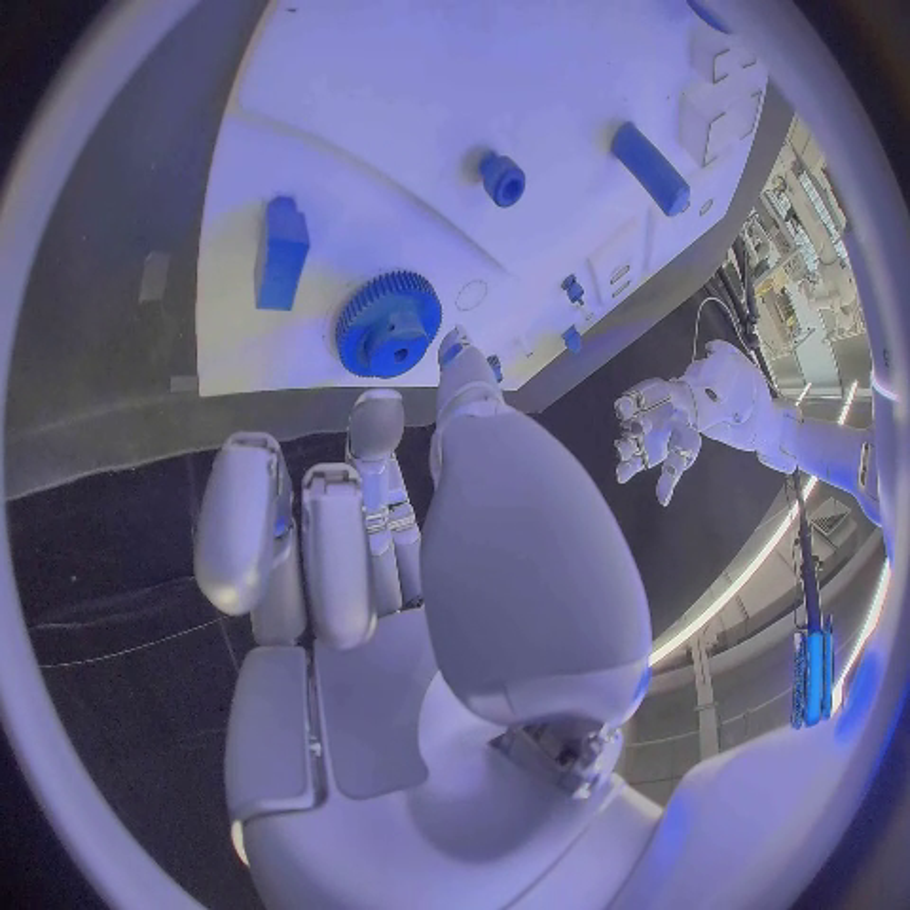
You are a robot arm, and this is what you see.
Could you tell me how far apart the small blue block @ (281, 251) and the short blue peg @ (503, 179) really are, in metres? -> 0.069
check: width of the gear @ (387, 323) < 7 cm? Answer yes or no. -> Yes
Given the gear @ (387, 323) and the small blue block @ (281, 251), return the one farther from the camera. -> gear
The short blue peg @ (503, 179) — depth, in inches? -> 2.5
